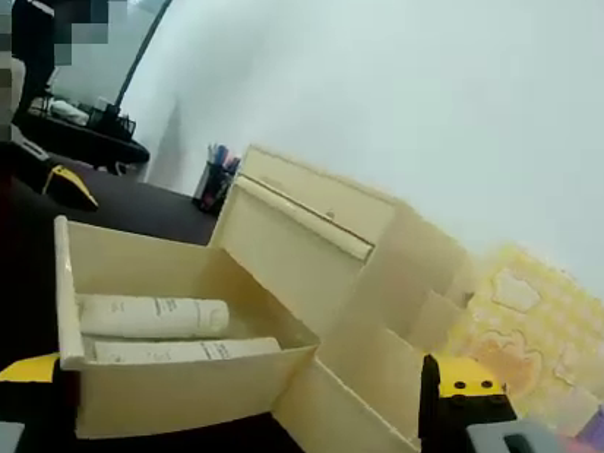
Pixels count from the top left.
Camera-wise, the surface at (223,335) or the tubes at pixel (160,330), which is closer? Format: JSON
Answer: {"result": "tubes at pixel (160,330)"}
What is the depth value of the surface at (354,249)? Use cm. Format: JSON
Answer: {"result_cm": 15.9}
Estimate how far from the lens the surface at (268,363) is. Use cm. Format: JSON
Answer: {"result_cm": 14.1}
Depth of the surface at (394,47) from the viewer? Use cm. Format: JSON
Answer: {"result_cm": 47.2}
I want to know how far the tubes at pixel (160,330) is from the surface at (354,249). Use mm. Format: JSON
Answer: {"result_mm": 128}
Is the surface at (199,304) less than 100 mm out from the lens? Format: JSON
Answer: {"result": false}
